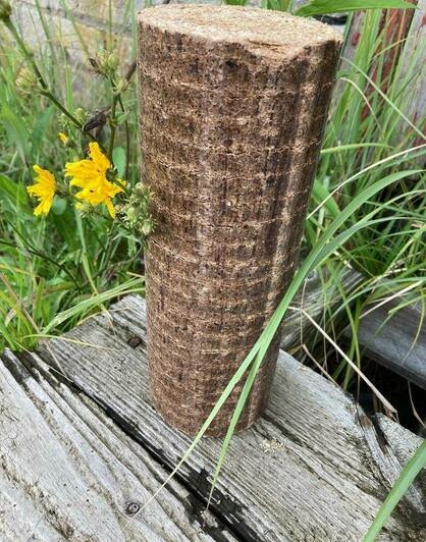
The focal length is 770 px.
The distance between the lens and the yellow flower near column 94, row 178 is 42 centimeters.
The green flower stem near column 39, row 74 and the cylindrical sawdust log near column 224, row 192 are 14 centimeters apart.
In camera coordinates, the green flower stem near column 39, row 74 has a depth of 46 centimeters.
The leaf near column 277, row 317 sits 43 centimeters from the camera.
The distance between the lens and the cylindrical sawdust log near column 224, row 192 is 41 centimeters.
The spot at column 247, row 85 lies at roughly 38 centimeters from the camera.
